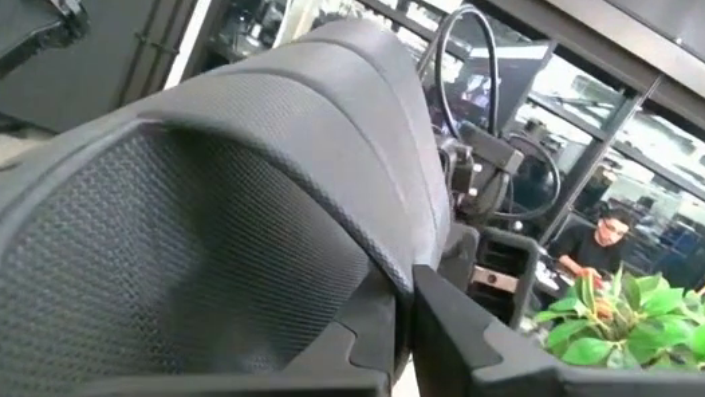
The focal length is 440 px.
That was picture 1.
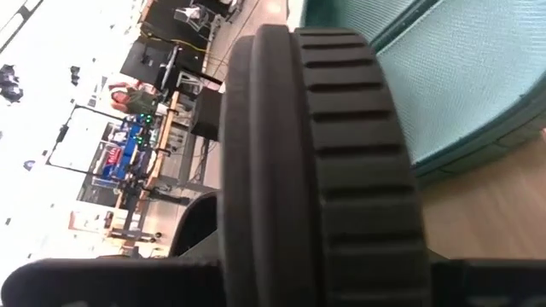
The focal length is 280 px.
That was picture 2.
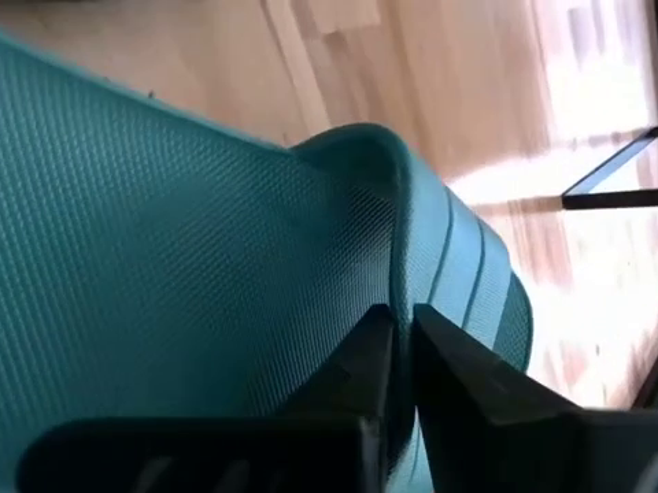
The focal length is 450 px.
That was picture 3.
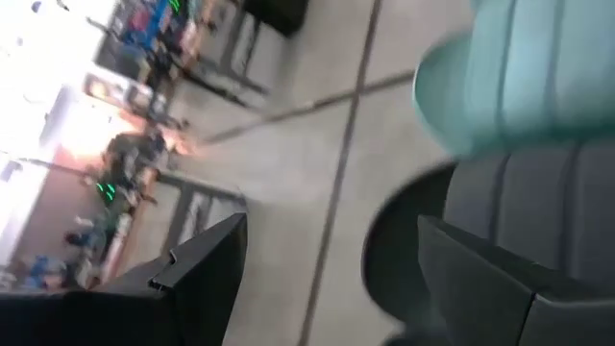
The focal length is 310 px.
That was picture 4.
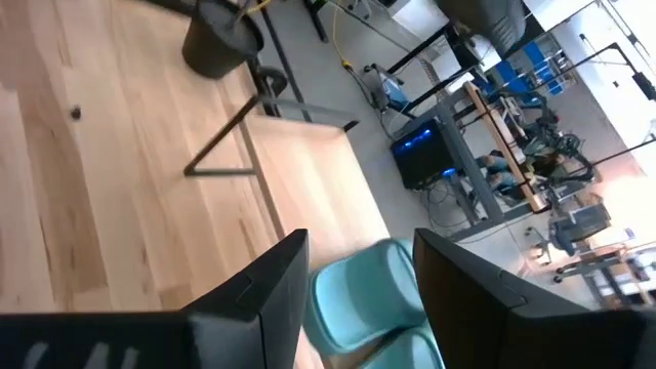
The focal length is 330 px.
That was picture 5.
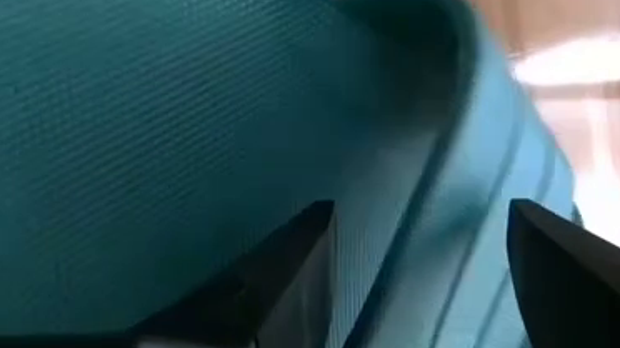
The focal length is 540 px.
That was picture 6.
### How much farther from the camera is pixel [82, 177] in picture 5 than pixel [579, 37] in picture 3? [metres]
0.07m

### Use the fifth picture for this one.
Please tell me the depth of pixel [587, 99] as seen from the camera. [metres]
3.39m

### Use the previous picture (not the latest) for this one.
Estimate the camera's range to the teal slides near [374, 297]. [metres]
0.34m

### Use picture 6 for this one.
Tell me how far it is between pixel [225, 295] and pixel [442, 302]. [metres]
0.06m

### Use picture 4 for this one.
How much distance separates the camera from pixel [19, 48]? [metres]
3.16m

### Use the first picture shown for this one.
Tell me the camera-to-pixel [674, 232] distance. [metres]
3.63m

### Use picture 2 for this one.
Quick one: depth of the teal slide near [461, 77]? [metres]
0.12m

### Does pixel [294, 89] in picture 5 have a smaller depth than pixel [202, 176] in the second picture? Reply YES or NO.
YES

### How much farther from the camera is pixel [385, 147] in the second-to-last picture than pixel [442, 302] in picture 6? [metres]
3.03m

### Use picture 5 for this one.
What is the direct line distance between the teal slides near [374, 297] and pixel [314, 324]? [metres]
0.08m

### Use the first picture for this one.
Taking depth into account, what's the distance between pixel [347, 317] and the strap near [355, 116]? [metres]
0.05m

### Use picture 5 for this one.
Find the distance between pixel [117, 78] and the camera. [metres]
0.45m

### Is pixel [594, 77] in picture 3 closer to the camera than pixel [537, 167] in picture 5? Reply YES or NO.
YES

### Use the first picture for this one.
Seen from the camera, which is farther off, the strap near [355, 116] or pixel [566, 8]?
Pixel [566, 8]

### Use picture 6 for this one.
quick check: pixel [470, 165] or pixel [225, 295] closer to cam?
Pixel [225, 295]

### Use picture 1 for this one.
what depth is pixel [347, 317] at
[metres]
0.08m

